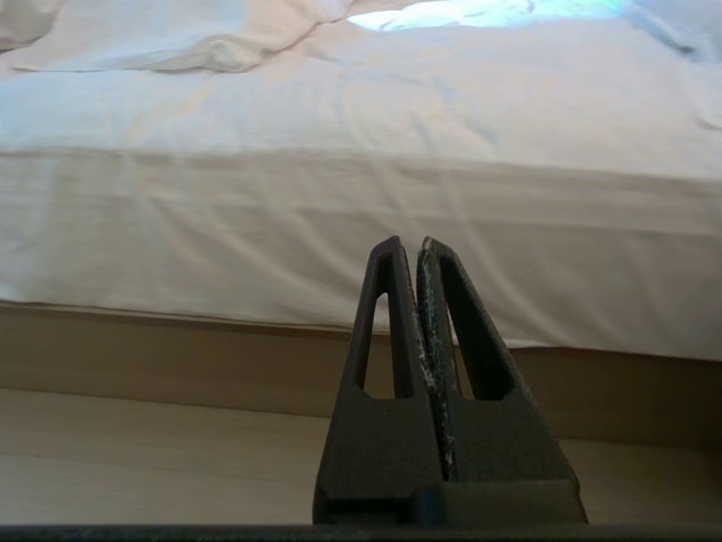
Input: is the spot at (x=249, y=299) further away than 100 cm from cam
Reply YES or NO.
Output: NO
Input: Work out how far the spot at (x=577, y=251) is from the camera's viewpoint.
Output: roughly 51.4 cm
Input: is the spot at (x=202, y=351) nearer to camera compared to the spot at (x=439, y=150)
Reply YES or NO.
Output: NO
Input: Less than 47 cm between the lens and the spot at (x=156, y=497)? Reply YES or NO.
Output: NO
